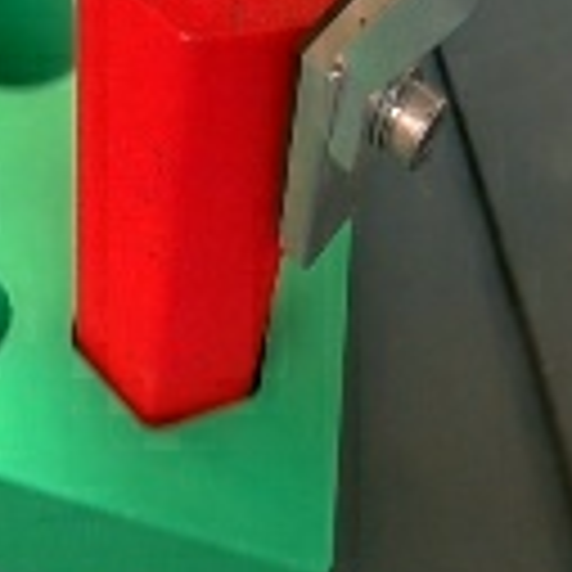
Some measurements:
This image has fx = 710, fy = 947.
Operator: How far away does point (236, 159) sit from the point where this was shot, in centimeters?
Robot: 12.8 centimeters
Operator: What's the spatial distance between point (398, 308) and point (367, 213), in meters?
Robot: 0.034 meters
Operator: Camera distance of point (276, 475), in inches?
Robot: 6.3 inches
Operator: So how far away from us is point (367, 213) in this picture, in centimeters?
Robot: 27.5 centimeters
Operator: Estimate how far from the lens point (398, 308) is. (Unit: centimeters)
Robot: 25.5 centimeters
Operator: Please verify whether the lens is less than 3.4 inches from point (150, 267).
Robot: no
